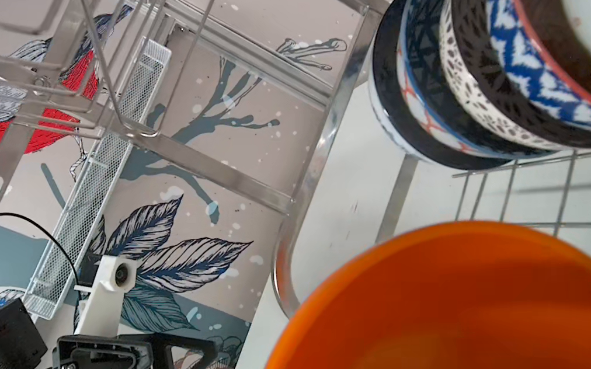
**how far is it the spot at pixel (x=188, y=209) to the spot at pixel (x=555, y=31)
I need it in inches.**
26.4 inches

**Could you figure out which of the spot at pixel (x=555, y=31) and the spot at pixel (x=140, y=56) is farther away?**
the spot at pixel (x=140, y=56)

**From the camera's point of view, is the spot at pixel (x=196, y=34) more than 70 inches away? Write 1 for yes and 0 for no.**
0

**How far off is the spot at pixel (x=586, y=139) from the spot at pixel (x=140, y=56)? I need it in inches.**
25.5 inches

